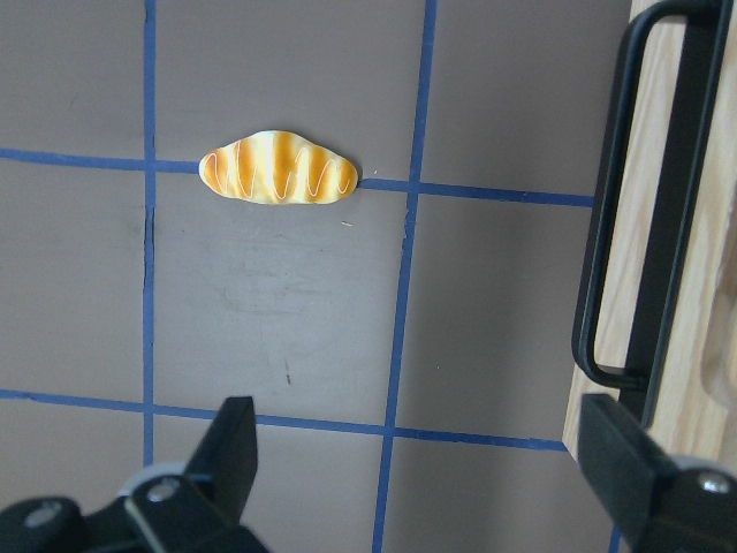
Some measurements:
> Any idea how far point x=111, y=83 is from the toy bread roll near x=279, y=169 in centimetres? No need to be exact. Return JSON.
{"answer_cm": 17}
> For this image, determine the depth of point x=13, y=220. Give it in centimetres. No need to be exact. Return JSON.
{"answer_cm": 50}
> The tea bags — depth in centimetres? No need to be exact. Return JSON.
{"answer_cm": null}
